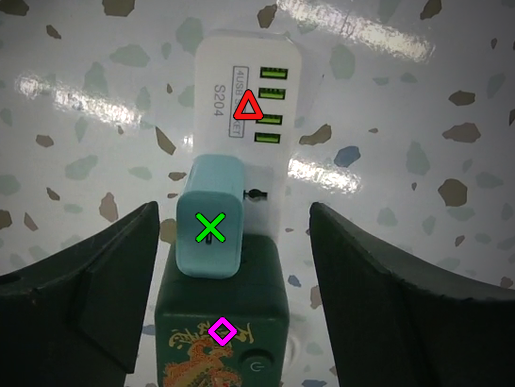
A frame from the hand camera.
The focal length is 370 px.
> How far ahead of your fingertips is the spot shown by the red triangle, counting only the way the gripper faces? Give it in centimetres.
6.0 centimetres
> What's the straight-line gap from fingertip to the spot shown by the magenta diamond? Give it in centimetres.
5.0 centimetres
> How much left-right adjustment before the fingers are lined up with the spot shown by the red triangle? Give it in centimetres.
0.7 centimetres to the right
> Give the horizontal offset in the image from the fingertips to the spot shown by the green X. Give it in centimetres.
0.9 centimetres to the left
